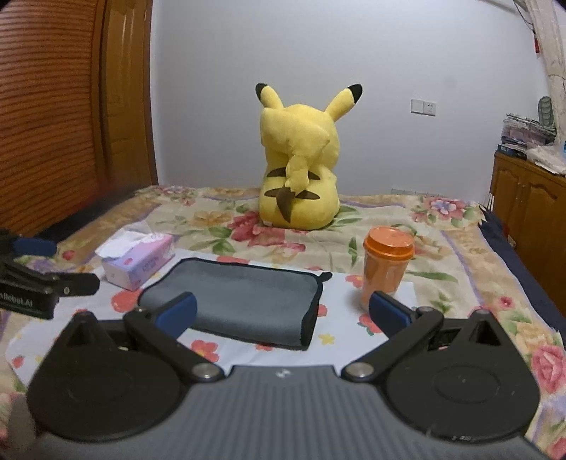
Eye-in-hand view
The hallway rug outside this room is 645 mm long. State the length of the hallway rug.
645 mm
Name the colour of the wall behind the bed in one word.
White
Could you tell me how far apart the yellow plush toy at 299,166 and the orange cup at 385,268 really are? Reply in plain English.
Estimated: 0.38 meters.
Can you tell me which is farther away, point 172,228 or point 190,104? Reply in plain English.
Point 190,104 is the more distant one.
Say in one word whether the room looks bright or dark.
Bright
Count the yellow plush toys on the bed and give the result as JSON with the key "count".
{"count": 1}
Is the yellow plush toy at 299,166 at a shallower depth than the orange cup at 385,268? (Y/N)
N
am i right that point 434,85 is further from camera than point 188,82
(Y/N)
N
